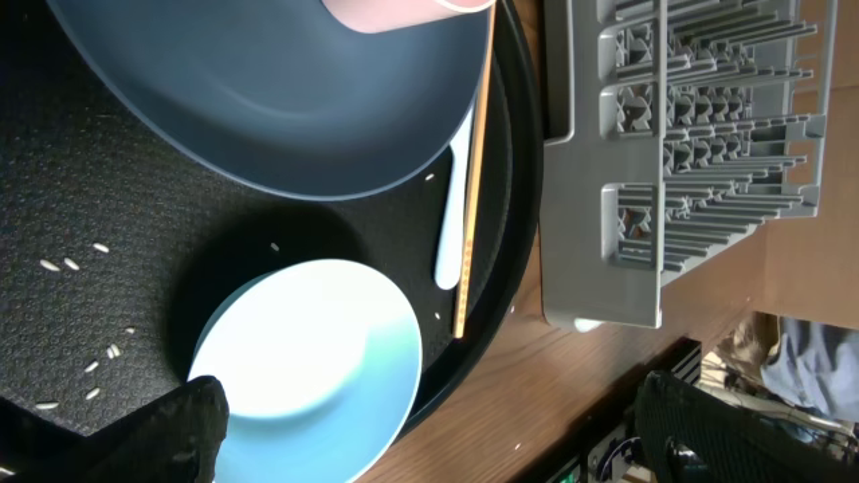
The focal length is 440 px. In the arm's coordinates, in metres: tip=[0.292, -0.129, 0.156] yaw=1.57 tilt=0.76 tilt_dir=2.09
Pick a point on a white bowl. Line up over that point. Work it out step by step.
White bowl: pixel (309, 346)
Spot straight below the gripper: (252, 295)
Gap right in the image ≈ 0.042 m
Gap up in the image ≈ -0.043 m
Image right, in the arm's axes = (cos(yaw), sin(yaw)) = (cos(1.57), sin(1.57)) = (0.001, 1.000)
Image up, in the arm's axes = (-sin(yaw), cos(yaw)) = (-1.000, 0.001)
Move = gap right × image right + gap up × image up = 0.042 × (0.001, 1.000) + (-0.043) × (-1.000, 0.001) = (0.043, 0.042) m
New position = tip + move = (0.292, -0.129) + (0.043, 0.042) = (0.335, -0.087) m
Distance to move = √(0.043² + 0.042²) = 0.060 m
Lined up to begin with (within 0.02 m)? 0.060 ≥ 0.02, so no
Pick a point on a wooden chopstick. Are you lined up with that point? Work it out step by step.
Wooden chopstick: pixel (475, 167)
Spot straight below the gripper: (252, 295)
Gap right in the image ≈ 0.163 m
Gap up in the image ≈ 0.064 m
Image right, in the arm's axes = (cos(yaw), sin(yaw)) = (cos(1.57), sin(1.57)) = (0.001, 1.000)
Image up, in the arm's axes = (-sin(yaw), cos(yaw)) = (-1.000, 0.001)
Move = gap right × image right + gap up × image up = 0.163 × (0.001, 1.000) + 0.064 × (-1.000, 0.001) = (-0.064, 0.163) m
New position = tip + move = (0.292, -0.129) + (-0.064, 0.163) = (0.228, 0.034) m
Distance to move = √((-0.064)² + 0.163²) = 0.175 m
Lined up (within 0.02 m)? 0.175 ≥ 0.02, so no
